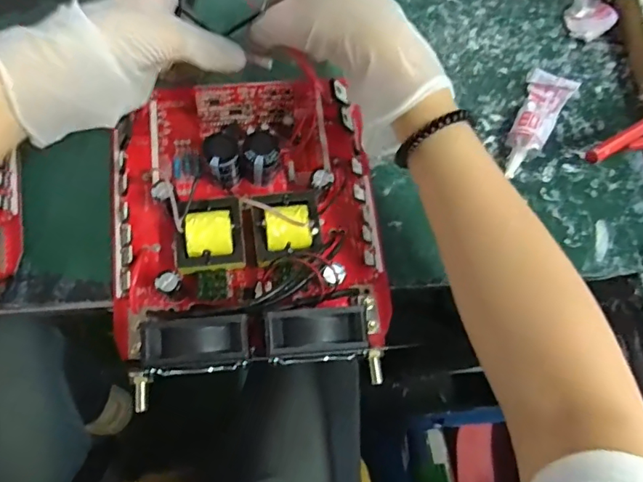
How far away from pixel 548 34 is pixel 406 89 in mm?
238

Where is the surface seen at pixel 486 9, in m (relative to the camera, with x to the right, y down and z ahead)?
(0.135, -0.191, 0.423)

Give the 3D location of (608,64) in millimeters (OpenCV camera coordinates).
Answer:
(232, -143, 420)

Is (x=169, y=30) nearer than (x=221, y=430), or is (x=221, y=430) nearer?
(x=169, y=30)

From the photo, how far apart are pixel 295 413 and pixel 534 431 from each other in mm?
306

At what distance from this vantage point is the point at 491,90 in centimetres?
40.6

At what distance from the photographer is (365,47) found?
10.26 inches

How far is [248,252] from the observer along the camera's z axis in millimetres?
344

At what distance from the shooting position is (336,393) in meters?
0.535

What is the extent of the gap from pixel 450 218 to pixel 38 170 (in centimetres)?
28.5

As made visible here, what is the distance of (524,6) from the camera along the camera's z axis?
0.427 meters

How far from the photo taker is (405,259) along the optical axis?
1.200 ft

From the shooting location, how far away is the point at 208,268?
0.321 metres

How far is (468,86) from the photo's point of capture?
0.405 meters

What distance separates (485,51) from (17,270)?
0.388 meters

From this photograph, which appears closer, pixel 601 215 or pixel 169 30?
pixel 169 30

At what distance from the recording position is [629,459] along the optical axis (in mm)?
205

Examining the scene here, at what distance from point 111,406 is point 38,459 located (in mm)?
487

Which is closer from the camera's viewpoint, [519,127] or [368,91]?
[368,91]

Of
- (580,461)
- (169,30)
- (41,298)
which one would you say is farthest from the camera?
(41,298)

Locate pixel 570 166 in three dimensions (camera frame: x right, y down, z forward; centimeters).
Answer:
(19.0, -5.7, 39.6)

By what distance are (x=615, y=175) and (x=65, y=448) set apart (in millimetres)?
568

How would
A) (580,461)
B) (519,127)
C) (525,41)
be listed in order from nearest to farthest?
(580,461) < (519,127) < (525,41)
